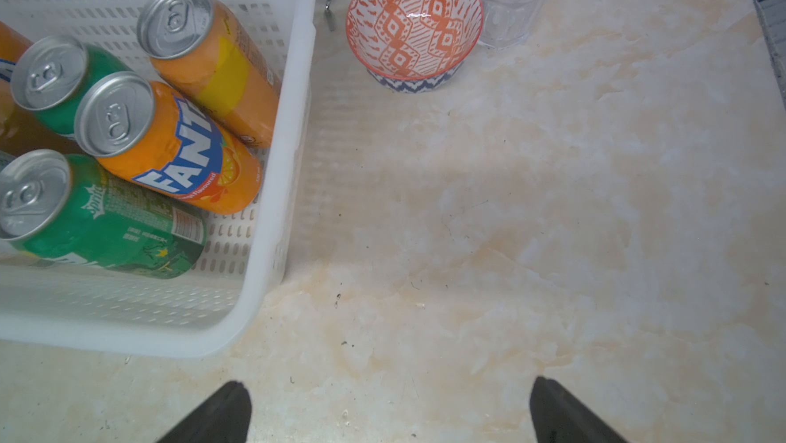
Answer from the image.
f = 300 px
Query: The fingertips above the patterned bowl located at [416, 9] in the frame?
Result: No.
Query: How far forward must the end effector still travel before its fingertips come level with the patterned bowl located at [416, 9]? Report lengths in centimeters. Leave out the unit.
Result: 27.9
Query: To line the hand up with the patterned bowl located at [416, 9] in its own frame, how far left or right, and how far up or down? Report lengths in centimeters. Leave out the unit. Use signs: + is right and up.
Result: (2.1, 12.3)
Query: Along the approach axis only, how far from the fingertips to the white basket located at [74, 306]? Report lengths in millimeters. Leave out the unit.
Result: 77
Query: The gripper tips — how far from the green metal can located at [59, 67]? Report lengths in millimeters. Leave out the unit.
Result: 272
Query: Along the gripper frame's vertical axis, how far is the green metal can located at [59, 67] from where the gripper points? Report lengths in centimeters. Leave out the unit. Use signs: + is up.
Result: 8.0
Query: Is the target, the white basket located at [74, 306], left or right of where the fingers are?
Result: left
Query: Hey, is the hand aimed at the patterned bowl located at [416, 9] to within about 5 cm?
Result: No.
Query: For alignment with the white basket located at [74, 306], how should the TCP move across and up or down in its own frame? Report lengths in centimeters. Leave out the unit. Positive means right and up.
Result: (-20.0, -4.4)
